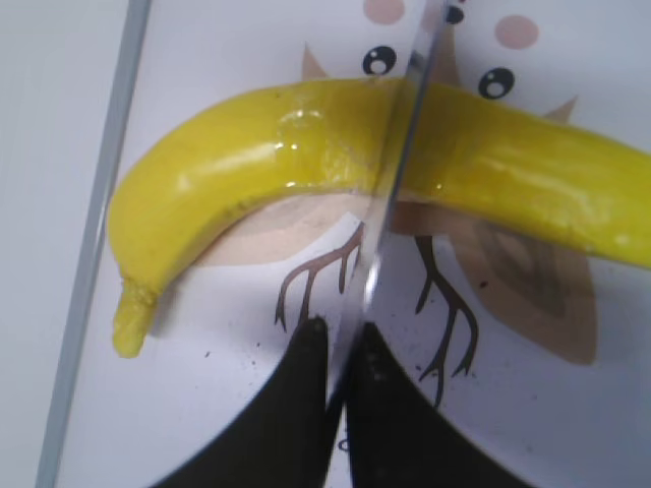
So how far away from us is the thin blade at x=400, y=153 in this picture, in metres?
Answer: 0.130 m
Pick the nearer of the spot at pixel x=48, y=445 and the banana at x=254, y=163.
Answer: The banana at x=254, y=163
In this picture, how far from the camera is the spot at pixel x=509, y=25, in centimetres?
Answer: 15.5 cm
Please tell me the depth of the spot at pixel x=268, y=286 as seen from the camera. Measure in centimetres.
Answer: 17.0 cm
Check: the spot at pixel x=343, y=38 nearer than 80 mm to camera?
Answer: No
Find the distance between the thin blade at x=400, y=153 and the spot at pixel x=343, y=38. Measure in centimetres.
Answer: 5.5 cm
